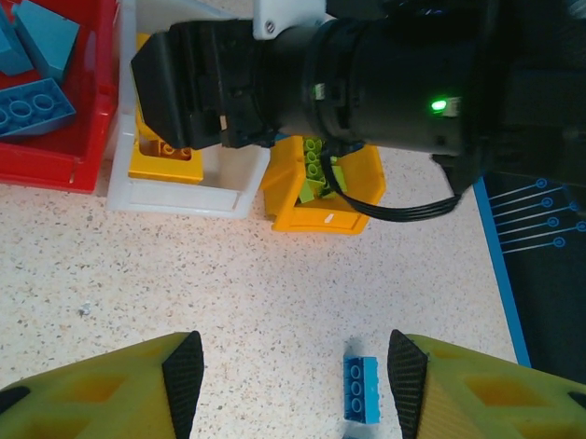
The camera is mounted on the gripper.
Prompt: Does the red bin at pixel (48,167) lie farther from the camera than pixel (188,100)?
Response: yes

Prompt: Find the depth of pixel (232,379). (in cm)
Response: 32.2

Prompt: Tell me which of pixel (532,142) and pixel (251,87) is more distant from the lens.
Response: pixel (251,87)

